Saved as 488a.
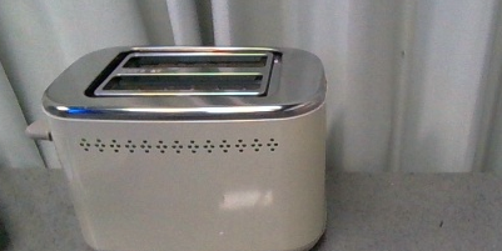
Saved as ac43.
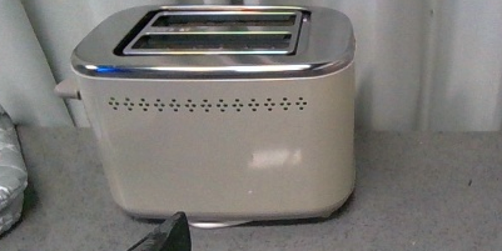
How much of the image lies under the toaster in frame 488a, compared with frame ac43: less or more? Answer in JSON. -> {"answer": "less"}
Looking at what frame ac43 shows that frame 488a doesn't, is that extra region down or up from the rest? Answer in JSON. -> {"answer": "down"}
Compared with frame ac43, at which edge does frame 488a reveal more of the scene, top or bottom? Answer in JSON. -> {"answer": "top"}
